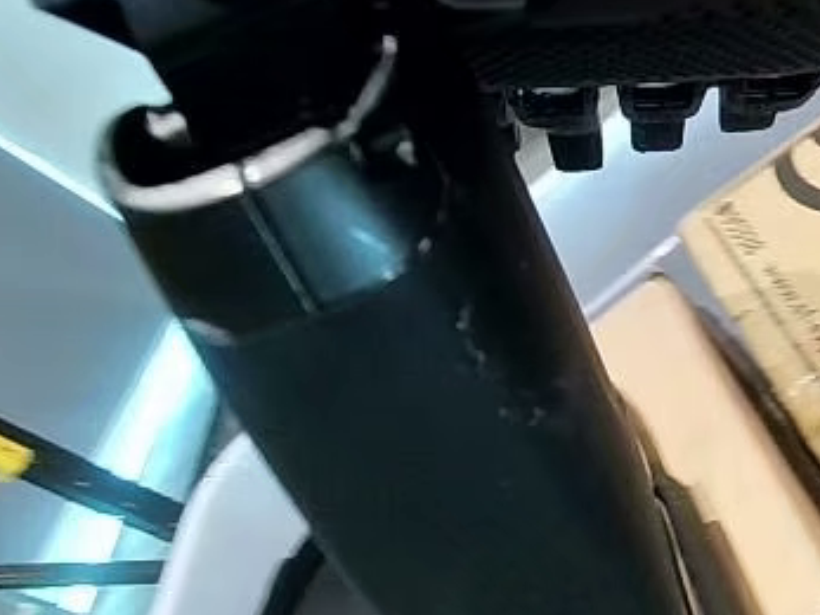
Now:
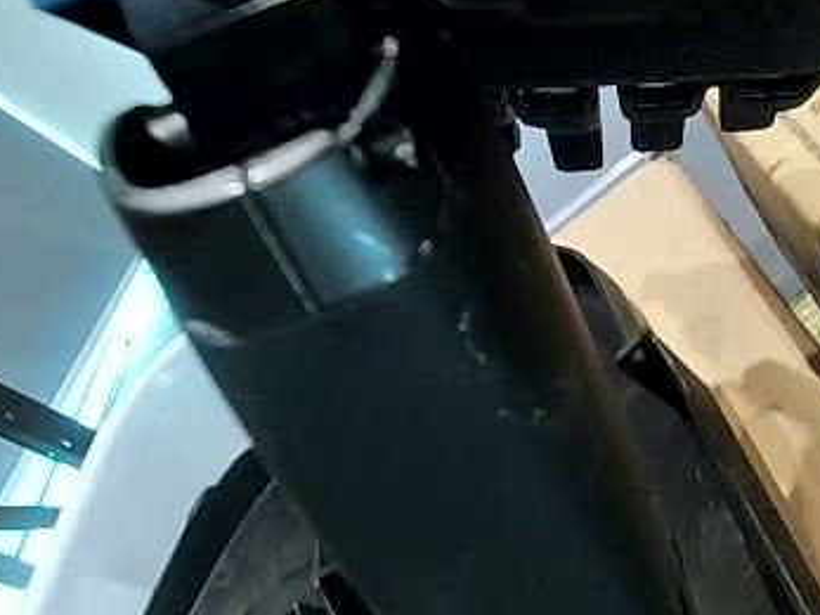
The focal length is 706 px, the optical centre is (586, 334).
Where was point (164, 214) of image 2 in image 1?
on the gripper
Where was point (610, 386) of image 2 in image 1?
on the gripper
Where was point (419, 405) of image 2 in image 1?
on the gripper
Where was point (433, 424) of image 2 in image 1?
on the gripper
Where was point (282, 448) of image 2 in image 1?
on the gripper
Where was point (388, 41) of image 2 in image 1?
on the gripper
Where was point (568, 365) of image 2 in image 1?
on the gripper
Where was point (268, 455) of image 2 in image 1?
on the gripper
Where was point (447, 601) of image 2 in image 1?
on the gripper
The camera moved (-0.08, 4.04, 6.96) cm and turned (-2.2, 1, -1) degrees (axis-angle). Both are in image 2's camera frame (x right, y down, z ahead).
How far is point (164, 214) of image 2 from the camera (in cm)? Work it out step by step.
In image 1: it moves with the camera, so can't triangulate
Estimated depth ≈ 5.0 cm
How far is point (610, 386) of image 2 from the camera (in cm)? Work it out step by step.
In image 1: it moves with the camera, so can't triangulate
Estimated depth ≈ 7.6 cm
